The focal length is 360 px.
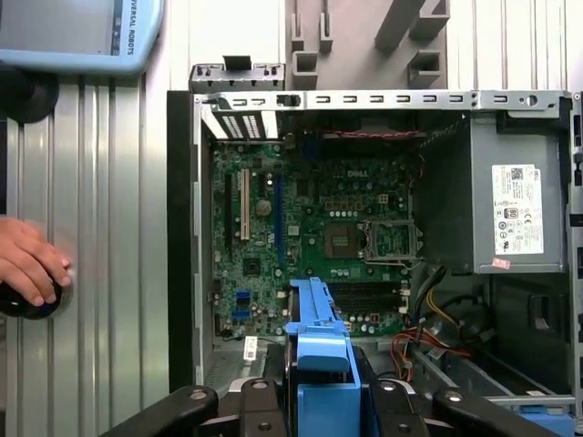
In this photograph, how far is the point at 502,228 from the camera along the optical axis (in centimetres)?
30.8

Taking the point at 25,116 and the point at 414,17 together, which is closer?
the point at 414,17

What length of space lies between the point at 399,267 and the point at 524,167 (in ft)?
0.607

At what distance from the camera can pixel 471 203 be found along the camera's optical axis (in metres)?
0.311

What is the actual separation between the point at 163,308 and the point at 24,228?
0.197 m

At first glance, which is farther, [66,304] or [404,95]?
[66,304]

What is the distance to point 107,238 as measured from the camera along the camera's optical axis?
46.2cm

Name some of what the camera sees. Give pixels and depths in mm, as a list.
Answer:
- motherboard (310, 228): 447 mm

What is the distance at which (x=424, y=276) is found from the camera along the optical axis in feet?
1.504

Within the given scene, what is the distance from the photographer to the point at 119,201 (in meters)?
0.463

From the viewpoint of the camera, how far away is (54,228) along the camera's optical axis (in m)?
0.461

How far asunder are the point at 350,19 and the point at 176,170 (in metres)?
0.327

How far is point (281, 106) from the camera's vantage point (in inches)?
11.58

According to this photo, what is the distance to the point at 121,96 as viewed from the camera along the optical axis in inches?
18.24

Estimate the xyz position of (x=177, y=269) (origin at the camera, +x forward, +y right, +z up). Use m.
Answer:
(0.290, -0.092, -0.037)

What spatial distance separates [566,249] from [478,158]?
109 mm

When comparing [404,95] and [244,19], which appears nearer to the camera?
[404,95]

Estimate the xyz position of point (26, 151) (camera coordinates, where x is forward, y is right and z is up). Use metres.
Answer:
(0.461, -0.343, 0.093)
